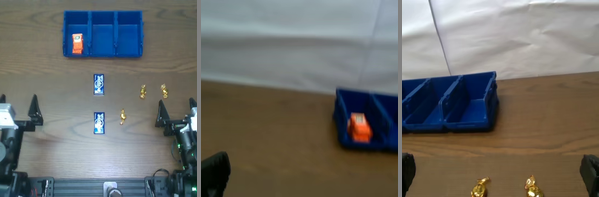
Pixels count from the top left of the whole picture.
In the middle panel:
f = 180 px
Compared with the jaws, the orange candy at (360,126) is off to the right.
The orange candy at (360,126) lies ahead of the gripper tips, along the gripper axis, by 26 cm.
